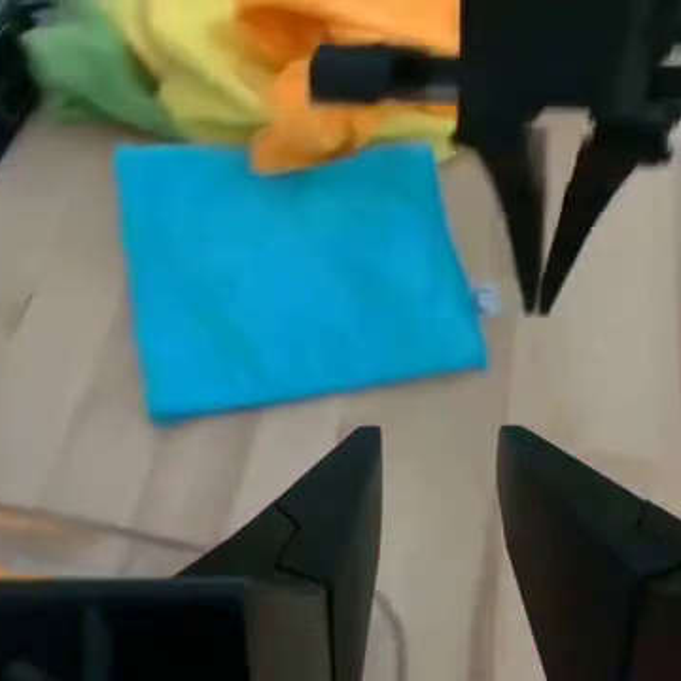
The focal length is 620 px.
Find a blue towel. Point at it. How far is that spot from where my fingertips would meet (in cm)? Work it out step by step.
Where the fingertips would meet: at (451, 448), depth: about 10.9 cm
Blue towel: at (301, 296), depth: about 36.0 cm
Ahead = object depth - fingertip depth = 36.0 - 10.9 = 25.1 cm
Right of the fingertips: about -6.3 cm
Down from the fingertips: about -4.6 cm
Distance = sqrt(ahead^2 + right^2 + down^2) = sqrt(25.1^2 + (-6.3)^2 + (-4.6)^2) = 26.3 cm
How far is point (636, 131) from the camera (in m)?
0.206
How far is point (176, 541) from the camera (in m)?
0.300
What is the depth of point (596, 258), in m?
0.414
